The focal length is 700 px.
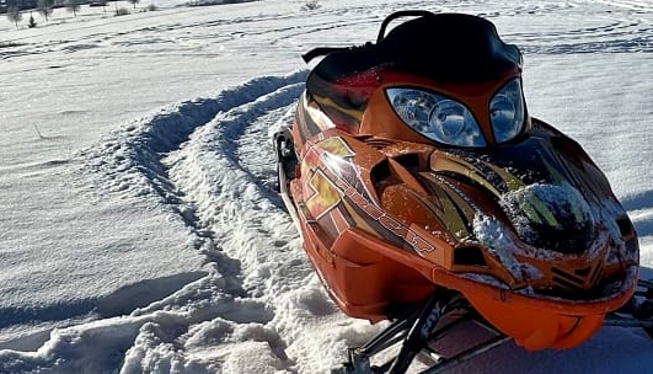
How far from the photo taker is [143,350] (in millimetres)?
3671

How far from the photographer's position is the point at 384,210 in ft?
9.77

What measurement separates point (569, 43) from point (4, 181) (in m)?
13.6

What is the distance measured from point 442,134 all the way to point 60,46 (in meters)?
26.5

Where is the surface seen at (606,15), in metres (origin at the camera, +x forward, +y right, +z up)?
(25.19, 10.87, 6.65)

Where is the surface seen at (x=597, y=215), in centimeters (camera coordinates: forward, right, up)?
(262, 106, -12)

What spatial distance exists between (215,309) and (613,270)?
2.28 metres

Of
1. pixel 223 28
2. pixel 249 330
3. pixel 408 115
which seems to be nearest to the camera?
pixel 408 115

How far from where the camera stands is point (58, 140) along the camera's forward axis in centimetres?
807

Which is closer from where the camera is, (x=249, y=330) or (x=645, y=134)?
(x=249, y=330)

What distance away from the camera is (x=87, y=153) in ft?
24.3

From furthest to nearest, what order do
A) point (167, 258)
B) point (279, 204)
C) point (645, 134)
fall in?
point (645, 134), point (279, 204), point (167, 258)

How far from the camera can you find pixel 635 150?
6.36m

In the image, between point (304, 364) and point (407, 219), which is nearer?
point (407, 219)

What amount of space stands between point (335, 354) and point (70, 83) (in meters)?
11.1

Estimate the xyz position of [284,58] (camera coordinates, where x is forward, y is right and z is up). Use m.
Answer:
(15.63, -0.85, 2.85)

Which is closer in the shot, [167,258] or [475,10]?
[167,258]

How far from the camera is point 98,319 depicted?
158 inches

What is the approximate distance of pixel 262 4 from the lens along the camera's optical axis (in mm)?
55863

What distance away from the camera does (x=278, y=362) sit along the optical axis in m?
3.44

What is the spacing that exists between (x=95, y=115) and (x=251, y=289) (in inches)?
237

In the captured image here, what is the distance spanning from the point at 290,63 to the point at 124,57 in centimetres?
614

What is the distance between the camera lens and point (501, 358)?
3.19 metres
